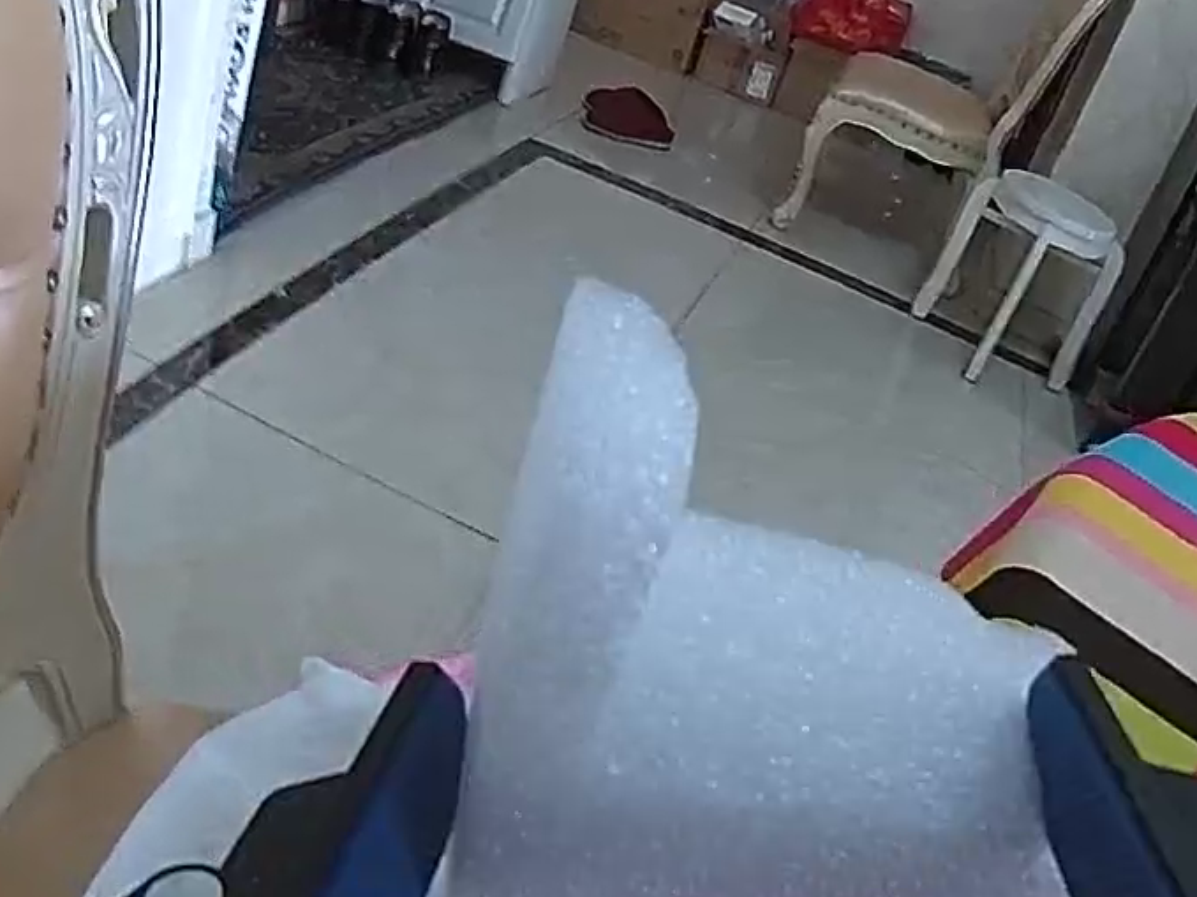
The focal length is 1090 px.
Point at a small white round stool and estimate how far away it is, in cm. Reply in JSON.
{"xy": [1032, 203], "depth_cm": 249.3}
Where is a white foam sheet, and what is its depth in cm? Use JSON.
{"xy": [767, 767], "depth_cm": 9.9}
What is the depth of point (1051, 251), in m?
2.56
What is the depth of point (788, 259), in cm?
277.4
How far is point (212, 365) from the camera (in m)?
1.60
